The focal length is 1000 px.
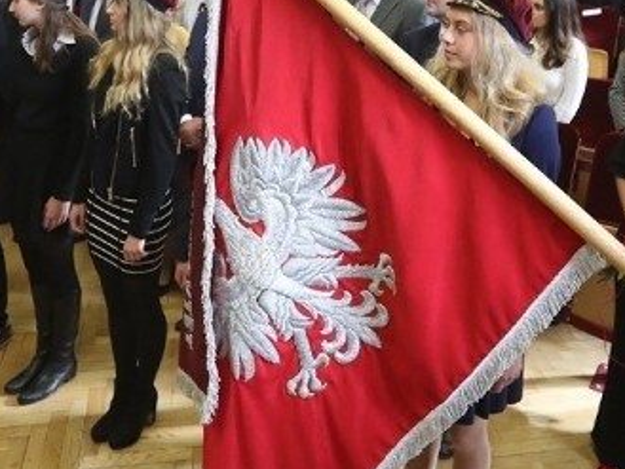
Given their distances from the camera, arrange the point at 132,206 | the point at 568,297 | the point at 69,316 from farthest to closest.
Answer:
1. the point at 69,316
2. the point at 132,206
3. the point at 568,297

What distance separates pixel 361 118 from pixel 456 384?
1.74ft

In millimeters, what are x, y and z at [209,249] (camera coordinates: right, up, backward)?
(-209, -29, -2051)

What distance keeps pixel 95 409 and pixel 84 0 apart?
8.67 feet

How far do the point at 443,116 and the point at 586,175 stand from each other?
291 cm

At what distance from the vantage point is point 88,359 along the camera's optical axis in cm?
422

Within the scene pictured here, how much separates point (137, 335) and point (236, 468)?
1422 millimetres

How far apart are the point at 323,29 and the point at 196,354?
0.83 m

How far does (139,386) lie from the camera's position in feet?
11.7

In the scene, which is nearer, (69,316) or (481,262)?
(481,262)

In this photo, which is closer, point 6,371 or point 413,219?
point 413,219

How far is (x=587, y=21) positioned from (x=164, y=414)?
4.87 m

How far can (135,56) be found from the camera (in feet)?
10.6

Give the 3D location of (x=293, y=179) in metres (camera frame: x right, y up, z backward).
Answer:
(-0.04, 0.11, -1.94)

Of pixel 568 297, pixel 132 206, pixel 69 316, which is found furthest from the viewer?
pixel 69 316

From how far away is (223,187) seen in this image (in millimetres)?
2023

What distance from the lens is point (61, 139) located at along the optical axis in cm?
369

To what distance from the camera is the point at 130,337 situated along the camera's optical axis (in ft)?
11.4

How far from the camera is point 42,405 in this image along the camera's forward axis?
12.6 ft

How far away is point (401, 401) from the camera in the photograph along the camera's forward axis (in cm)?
197

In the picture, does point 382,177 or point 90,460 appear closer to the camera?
point 382,177

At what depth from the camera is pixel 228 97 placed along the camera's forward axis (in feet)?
6.55

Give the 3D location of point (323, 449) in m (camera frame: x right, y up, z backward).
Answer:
(0.02, -0.43, -2.06)
